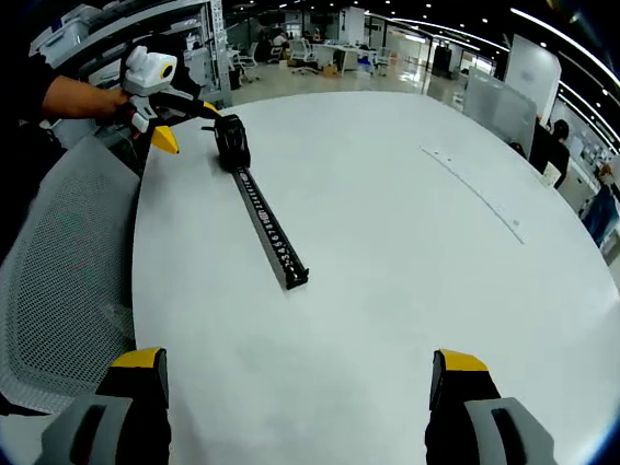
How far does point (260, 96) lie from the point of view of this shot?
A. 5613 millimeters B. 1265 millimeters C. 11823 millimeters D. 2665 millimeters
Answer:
D
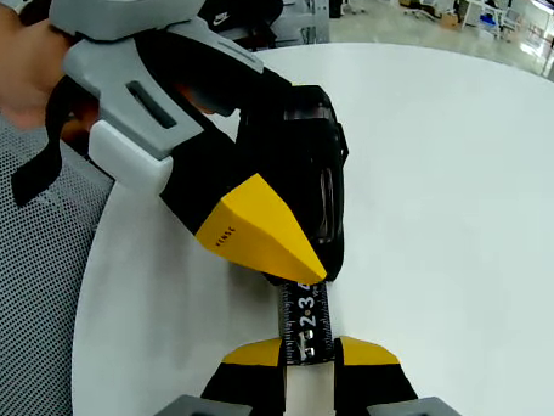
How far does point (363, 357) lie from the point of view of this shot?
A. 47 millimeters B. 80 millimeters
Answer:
B
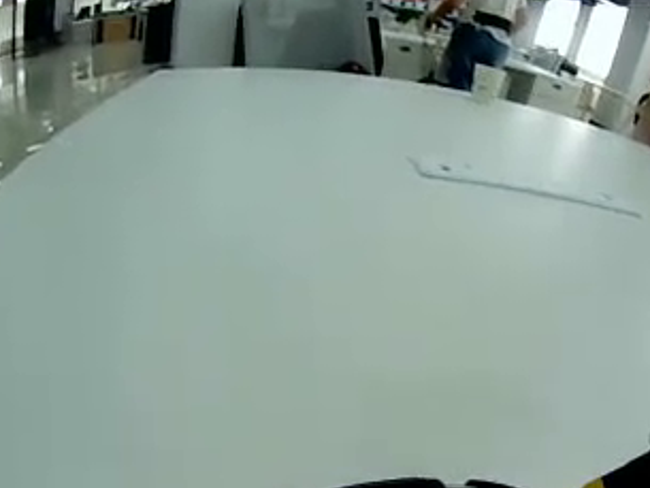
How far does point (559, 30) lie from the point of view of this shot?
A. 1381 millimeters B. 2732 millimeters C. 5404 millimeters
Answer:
C
